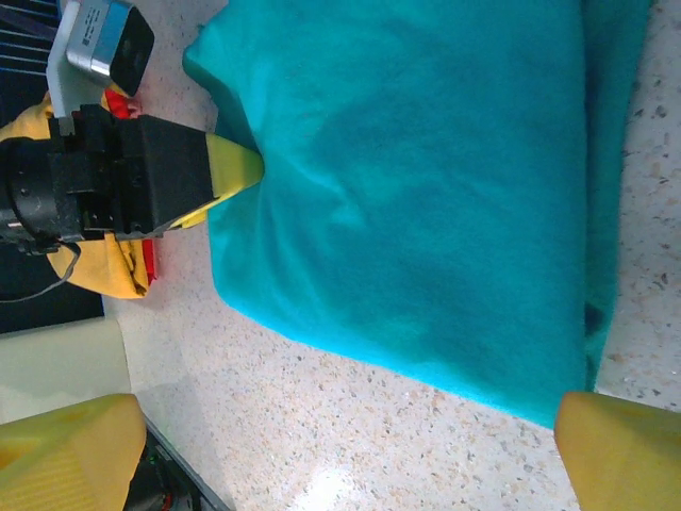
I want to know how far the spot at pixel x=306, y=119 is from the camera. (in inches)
7.6 inches.
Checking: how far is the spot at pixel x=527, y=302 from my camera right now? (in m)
Estimated at 0.136 meters.
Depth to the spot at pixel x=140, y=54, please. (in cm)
Approximately 24.5 centimeters.
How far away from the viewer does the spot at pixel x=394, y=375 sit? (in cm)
Close to 20.4 centimeters.
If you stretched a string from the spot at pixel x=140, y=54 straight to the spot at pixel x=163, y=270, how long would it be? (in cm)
Straight line: 24.4 centimeters.
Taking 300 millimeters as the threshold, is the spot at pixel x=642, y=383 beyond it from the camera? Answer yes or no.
no
